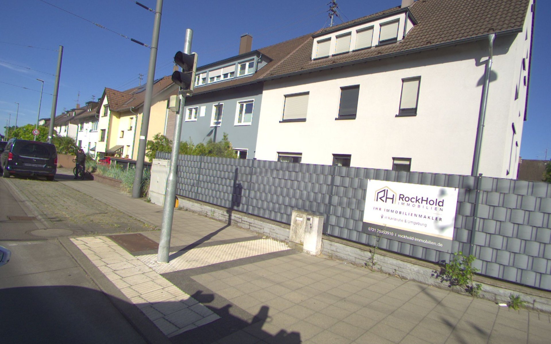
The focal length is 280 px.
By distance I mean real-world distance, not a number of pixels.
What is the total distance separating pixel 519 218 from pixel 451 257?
1.04 m

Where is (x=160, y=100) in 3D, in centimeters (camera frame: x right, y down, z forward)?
(-978, -641, 2376)

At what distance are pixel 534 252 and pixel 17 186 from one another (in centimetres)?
1609

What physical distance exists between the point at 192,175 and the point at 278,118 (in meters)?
6.89

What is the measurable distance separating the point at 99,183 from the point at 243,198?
12161 millimetres

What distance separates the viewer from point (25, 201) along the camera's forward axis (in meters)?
8.28

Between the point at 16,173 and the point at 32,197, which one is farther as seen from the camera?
the point at 16,173

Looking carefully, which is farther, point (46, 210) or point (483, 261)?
point (46, 210)

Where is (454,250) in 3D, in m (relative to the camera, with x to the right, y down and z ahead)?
(2.80, 1.07, 4.46)

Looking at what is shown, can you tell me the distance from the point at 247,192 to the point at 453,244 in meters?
4.86

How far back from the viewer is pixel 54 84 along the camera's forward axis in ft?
78.6

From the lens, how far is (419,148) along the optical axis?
10221mm

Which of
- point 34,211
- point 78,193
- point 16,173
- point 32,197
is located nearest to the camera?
point 34,211

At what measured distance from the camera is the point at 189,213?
364 inches

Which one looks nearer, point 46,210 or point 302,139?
point 46,210

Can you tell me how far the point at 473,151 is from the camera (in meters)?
9.13

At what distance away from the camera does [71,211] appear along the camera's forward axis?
767 cm

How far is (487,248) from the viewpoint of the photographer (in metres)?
4.20

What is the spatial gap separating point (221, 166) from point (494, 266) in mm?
6750

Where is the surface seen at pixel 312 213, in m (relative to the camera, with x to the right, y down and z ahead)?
(0.80, 0.73, 6.23)

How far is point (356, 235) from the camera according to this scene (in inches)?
219

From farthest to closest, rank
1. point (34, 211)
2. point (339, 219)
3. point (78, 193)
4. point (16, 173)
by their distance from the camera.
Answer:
point (16, 173) → point (78, 193) → point (34, 211) → point (339, 219)

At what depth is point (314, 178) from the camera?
6.31 meters
